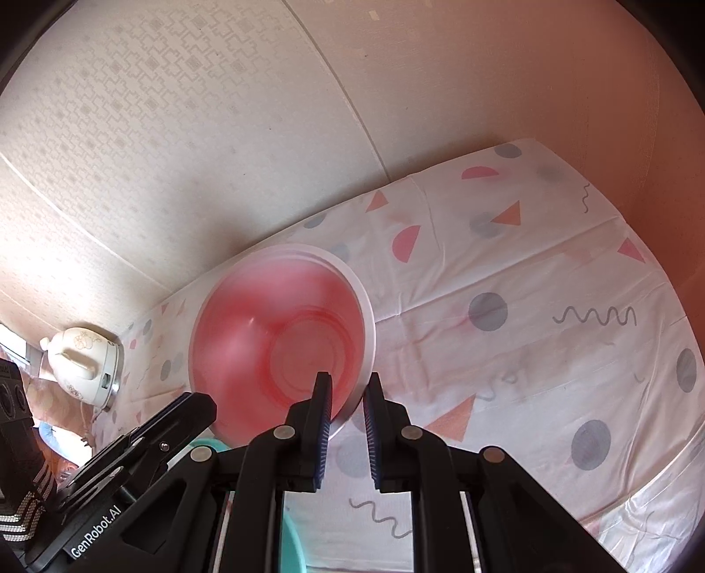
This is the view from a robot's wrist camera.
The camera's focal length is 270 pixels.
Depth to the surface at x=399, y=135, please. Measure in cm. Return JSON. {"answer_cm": 27.0}
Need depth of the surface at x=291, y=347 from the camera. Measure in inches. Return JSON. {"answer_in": 7.2}
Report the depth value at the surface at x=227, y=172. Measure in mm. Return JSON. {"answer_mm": 269}
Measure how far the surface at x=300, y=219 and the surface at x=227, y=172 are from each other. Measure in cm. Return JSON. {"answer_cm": 11.9}
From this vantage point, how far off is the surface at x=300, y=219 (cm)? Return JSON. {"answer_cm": 34.8}
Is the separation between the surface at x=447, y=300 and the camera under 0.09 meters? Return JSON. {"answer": false}
